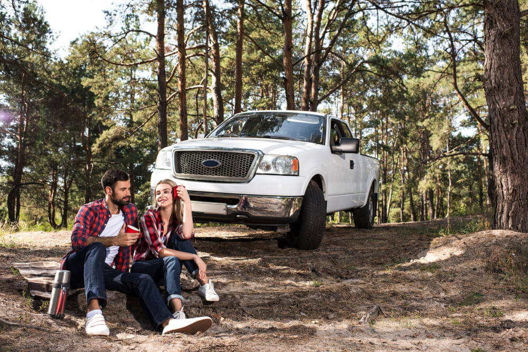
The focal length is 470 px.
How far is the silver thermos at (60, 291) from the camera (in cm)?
367.2
